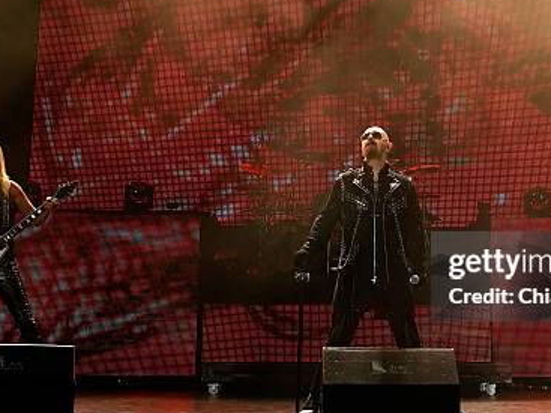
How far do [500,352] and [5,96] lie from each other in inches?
180

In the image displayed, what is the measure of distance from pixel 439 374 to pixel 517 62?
3.91 m

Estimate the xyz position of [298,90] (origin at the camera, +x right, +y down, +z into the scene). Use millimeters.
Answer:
(188, -966, 7642)

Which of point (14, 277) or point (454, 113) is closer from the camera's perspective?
point (14, 277)

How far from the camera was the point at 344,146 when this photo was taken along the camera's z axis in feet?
24.9

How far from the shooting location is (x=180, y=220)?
7521 millimetres

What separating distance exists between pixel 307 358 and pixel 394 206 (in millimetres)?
2818

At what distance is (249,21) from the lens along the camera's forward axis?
303 inches

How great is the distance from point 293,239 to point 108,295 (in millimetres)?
1542

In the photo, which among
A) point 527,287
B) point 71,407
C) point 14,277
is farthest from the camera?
point 527,287

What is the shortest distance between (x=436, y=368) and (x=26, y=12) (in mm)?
5027

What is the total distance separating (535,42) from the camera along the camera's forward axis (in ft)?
24.4

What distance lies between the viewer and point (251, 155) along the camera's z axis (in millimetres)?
7592

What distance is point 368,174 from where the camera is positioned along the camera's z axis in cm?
509

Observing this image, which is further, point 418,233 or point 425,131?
point 425,131

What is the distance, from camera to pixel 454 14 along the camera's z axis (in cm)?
751

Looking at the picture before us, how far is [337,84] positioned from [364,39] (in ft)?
1.44

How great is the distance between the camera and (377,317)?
7.26 metres

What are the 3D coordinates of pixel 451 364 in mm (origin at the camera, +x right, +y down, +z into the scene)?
(834, 750, 4329)

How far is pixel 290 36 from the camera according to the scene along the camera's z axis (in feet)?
25.2

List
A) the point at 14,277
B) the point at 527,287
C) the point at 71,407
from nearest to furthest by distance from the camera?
the point at 71,407 → the point at 14,277 → the point at 527,287

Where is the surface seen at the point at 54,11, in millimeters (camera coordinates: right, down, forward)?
(-1823, -1619, 7711)

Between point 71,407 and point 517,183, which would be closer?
point 71,407
